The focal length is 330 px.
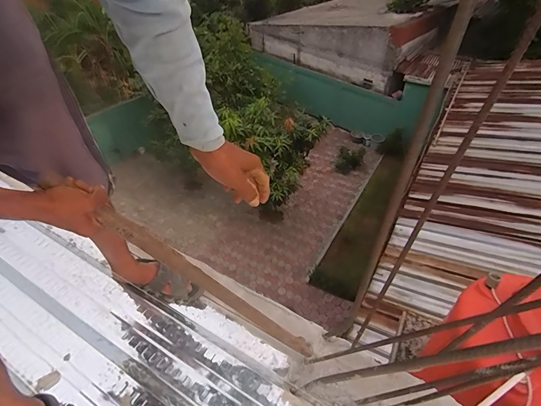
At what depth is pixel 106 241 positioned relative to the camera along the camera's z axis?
888 millimetres

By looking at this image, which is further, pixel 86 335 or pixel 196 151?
pixel 86 335

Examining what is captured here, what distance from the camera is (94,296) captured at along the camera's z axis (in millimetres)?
936

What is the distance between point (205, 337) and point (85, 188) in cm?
54.1

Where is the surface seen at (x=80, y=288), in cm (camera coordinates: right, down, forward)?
(-55.2, 25.0, 95.4)

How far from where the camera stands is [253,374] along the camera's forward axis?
794mm

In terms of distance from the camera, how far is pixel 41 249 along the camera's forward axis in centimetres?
106.3

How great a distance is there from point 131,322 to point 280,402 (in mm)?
438

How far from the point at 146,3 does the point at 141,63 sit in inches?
2.98

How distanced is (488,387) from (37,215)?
178.9 centimetres

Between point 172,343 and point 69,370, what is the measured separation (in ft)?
0.882

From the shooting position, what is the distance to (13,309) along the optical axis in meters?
0.954

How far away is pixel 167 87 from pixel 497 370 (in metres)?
0.550

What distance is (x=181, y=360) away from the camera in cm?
80.8

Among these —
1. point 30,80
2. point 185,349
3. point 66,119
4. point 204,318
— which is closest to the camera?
point 30,80

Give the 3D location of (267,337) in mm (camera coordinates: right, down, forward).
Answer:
(-10, 368, 897)

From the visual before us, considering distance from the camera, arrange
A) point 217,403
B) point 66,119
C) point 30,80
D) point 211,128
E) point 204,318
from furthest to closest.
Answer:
point 204,318 > point 217,403 > point 66,119 > point 30,80 > point 211,128

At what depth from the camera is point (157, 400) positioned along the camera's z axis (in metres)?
0.787

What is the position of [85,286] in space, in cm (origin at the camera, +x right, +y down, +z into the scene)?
(-54.1, 24.6, 96.1)

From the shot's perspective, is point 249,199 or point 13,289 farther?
point 13,289

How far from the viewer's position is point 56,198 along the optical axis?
0.490 meters

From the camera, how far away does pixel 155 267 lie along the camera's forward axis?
960 mm

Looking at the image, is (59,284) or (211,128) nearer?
(211,128)
